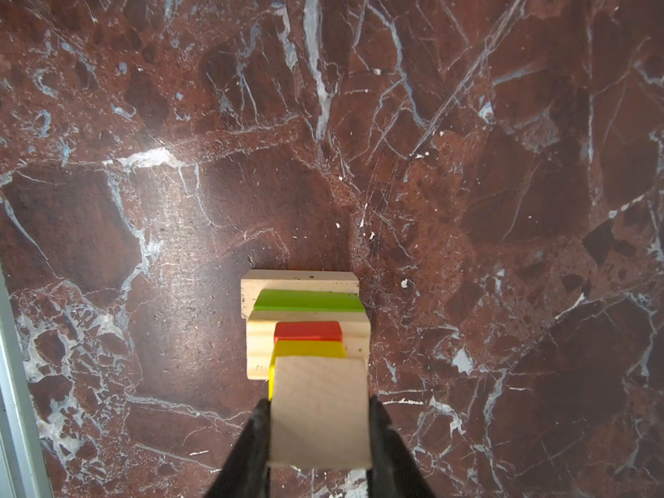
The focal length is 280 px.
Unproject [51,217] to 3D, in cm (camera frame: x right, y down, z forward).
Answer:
(-19.4, -2.0, 18.2)

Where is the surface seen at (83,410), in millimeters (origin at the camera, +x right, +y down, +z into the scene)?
(-193, 118, 205)

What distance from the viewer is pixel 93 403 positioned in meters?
0.205

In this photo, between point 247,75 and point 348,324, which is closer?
point 348,324

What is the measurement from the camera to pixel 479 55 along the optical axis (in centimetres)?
19.4

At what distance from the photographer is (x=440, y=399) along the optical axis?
23.1 centimetres

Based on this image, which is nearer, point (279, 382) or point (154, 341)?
point (279, 382)

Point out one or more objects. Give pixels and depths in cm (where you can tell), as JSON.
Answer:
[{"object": "green bar", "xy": [309, 301], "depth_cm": 15.9}, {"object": "yellow cube", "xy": [309, 349]}, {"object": "pale wedge", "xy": [320, 414], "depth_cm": 8.4}]

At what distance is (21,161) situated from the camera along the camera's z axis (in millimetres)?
175

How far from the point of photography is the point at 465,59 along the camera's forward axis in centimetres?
19.4

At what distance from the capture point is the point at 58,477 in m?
0.211

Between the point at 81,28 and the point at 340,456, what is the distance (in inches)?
10.25

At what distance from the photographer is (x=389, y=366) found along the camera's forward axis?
0.731 ft

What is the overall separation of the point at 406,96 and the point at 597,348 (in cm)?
23.9

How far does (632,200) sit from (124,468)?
17.16 inches

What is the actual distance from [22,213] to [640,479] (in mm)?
533

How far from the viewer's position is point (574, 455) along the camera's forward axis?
0.251 metres

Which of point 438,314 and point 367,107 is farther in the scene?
point 438,314
